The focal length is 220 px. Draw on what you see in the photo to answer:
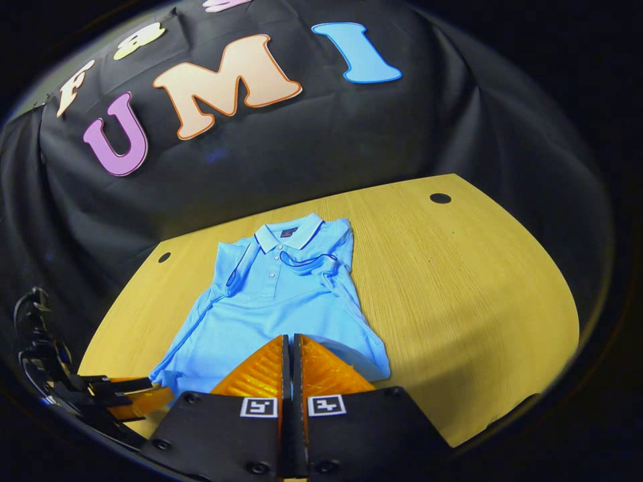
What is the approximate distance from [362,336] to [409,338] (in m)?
0.063

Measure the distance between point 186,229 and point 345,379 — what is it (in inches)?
28.28

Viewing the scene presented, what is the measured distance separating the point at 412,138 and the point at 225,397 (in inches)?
26.40

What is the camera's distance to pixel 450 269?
0.978 feet

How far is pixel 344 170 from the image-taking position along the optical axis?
1.825 feet

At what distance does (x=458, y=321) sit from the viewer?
22.3 cm

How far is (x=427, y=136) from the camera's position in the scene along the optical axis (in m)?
0.501

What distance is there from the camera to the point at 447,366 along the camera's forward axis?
0.178 m

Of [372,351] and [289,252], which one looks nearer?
[372,351]

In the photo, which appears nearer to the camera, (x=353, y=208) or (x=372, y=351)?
(x=372, y=351)

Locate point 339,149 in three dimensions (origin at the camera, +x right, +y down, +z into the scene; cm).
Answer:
(5.4, -27.1, 51.4)

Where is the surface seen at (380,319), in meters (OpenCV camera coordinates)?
(0.083, 0.119, 0.265)

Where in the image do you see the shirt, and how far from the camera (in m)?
(276, 301), 0.323 m

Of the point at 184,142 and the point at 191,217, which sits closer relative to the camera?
the point at 184,142

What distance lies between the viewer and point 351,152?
523mm

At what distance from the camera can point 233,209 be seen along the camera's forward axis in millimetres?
606

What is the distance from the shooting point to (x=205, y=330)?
0.289 meters

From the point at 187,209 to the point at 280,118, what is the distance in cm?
42.6
